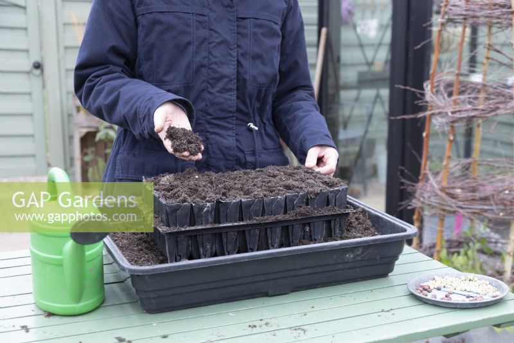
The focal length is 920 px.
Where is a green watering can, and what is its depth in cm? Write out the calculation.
Position in the image: (64, 260)
Opposite edges: (49, 172), (73, 313)
Apparent size = sqrt((73 - 49)^2 + (313 - 172)^2) = 143 px
Actual size ≈ 24.7 cm
Depth = focal length * actual size / apparent size = 920 * 24.7 / 143 = 158.9 cm
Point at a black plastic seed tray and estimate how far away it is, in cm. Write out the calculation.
Position in the image: (266, 269)
Opposite edges: (132, 289), (415, 233)
Apparent size = sqrt((415 - 132)^2 + (289 - 233)^2) = 288 px
Actual size ≈ 51.8 cm
Depth = focal length * actual size / apparent size = 920 * 51.8 / 288 = 165.5 cm
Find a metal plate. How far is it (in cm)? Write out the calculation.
Position in the image: (453, 302)
Opposite edges: (407, 286), (507, 293)
Apparent size = sqrt((507 - 407)^2 + (293 - 286)^2) = 100 px
Actual size ≈ 18.6 cm
Depth = focal length * actual size / apparent size = 920 * 18.6 / 100 = 171.1 cm
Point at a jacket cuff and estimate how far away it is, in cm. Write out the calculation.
Position in the image: (159, 102)
Opposite edges: (142, 123), (189, 101)
Apparent size = sqrt((189 - 142)^2 + (123 - 101)^2) = 52 px
Actual size ≈ 9.8 cm
Depth = focal length * actual size / apparent size = 920 * 9.8 / 52 = 173.4 cm
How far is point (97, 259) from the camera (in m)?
1.61
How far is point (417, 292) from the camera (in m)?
1.69
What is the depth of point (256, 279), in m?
1.65
